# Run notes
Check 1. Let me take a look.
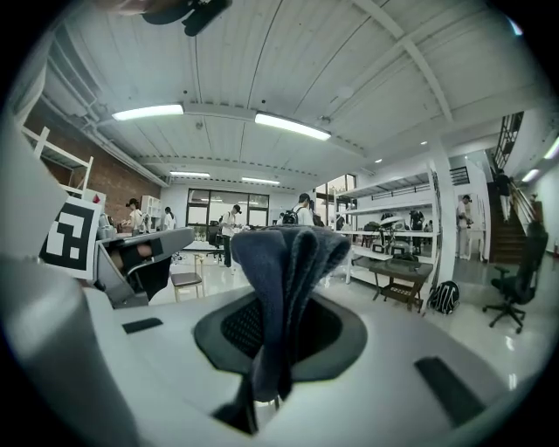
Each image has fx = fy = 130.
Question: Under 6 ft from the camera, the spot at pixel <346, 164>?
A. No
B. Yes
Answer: A.

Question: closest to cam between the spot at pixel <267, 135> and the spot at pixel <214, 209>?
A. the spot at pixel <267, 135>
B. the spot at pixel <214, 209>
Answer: A.

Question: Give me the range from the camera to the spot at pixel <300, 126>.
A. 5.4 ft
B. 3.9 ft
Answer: A.

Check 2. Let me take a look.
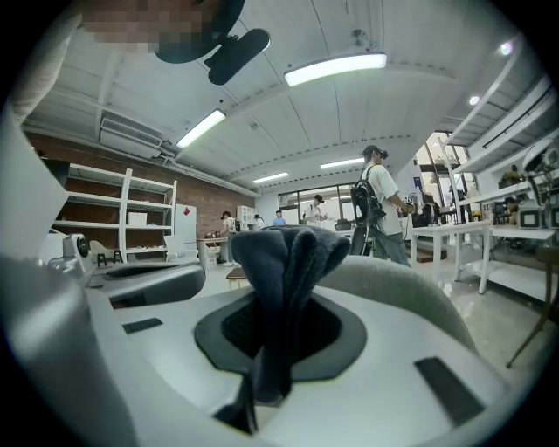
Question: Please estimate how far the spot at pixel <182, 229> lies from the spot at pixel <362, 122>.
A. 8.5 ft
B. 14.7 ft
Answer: B.

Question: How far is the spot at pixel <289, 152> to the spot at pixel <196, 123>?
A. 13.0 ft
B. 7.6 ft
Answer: B.

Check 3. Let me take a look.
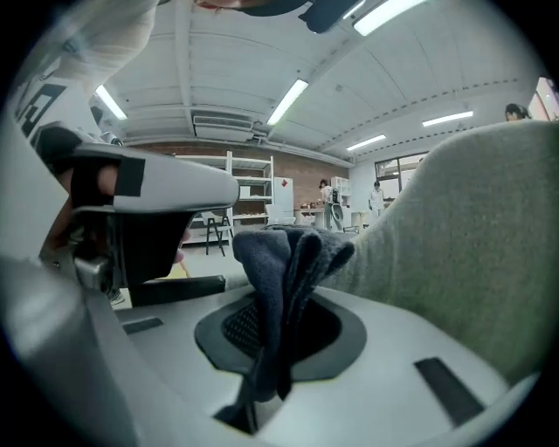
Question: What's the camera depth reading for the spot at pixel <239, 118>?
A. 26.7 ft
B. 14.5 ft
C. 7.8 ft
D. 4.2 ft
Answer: C.

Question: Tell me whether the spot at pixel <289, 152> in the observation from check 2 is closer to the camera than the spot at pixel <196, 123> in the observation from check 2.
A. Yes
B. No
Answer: B.

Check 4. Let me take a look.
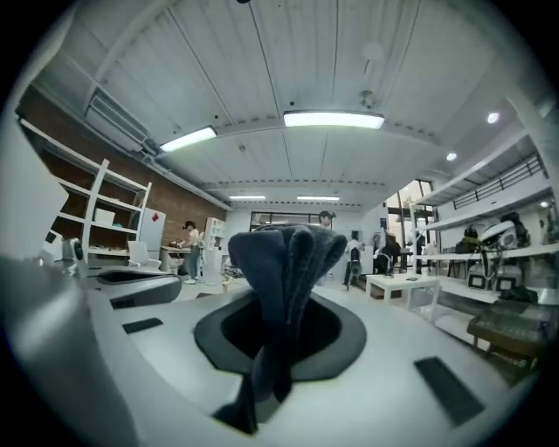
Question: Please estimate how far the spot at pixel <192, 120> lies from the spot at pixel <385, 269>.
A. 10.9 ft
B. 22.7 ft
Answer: B.

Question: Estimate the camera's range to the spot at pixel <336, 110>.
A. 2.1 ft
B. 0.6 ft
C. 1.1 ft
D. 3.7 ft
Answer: D.

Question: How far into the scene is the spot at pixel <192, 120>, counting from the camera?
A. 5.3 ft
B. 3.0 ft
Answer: A.

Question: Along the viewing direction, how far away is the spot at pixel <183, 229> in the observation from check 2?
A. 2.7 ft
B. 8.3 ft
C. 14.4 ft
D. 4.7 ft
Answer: B.

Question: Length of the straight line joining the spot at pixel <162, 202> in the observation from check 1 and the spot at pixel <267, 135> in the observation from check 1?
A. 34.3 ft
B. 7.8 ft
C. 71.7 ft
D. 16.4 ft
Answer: D.

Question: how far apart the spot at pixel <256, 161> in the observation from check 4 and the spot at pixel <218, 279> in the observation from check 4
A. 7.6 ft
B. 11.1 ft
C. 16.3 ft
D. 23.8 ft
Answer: B.

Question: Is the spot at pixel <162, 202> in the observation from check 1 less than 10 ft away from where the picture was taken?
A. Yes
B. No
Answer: B.

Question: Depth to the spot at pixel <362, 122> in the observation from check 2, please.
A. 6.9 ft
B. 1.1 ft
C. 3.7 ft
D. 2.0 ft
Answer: A.

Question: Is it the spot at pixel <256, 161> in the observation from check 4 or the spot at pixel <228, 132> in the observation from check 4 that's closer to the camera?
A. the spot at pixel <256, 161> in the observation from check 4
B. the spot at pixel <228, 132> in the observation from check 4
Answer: B.

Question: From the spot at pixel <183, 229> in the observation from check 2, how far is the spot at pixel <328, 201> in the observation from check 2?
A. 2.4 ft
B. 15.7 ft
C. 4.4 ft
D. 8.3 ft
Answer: B.

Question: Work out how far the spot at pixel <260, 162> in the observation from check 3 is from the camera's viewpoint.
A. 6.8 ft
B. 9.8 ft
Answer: B.

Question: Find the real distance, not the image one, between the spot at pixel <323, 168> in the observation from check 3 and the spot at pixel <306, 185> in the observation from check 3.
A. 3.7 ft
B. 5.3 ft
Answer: A.

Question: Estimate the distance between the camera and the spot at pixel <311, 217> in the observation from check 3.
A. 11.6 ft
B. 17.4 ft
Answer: A.

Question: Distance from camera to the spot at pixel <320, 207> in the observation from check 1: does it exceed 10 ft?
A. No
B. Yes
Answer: B.

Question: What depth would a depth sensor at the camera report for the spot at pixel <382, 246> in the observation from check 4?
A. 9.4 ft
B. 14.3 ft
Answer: B.

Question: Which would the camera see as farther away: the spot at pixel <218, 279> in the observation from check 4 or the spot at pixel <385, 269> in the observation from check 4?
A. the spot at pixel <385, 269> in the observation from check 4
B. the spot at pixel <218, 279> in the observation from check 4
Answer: A.

